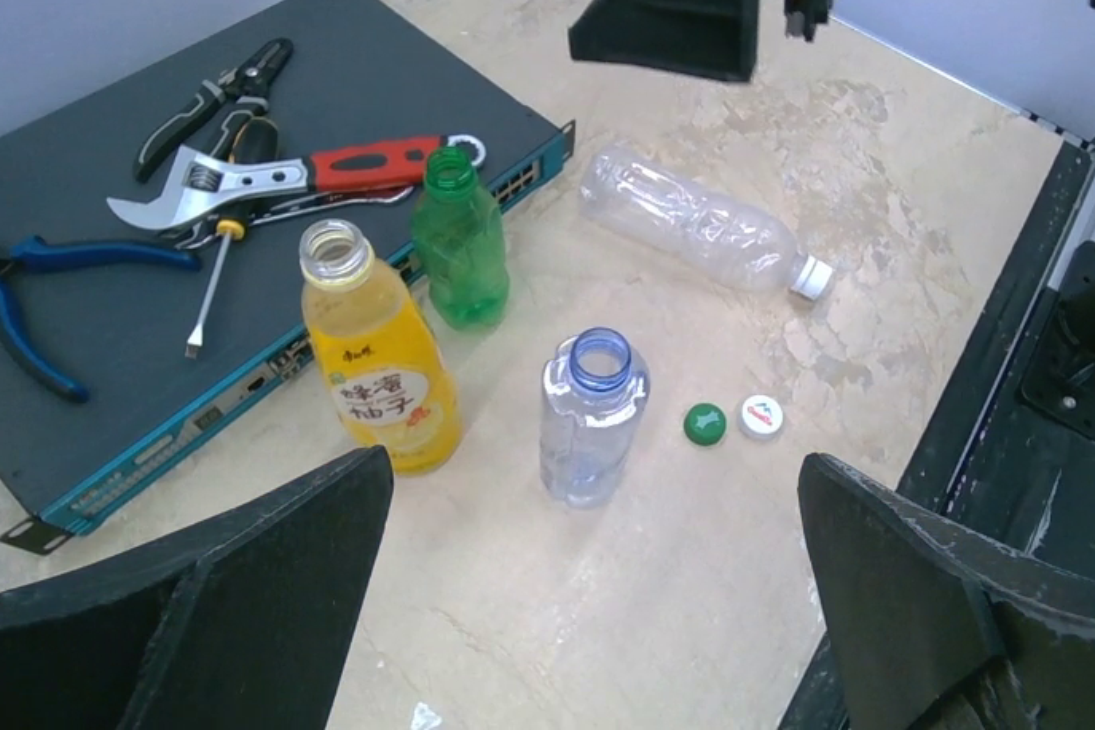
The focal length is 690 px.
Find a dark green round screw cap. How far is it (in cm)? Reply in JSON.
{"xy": [705, 419], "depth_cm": 50.0}
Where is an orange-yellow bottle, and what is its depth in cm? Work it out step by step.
Pixel: (381, 364)
Endpoints: (321, 370), (424, 322)
Apparent size = √((424 - 321)² + (370 - 322)²) = 114 px
Real size ≈ 5.6 cm
Depth = focal length × real size / apparent size = 690 × 5.6 / 114 = 33.9 cm
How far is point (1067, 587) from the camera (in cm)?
7.8
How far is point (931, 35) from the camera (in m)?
0.772
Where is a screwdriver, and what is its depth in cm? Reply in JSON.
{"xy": [254, 149], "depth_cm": 50.3}
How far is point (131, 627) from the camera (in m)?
0.069
